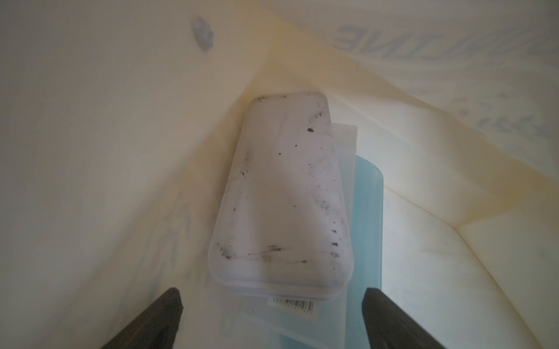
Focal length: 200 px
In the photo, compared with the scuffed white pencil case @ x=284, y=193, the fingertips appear lower.
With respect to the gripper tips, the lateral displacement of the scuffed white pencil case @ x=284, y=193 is 0.6cm to the right.
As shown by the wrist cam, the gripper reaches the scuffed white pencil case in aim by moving up.
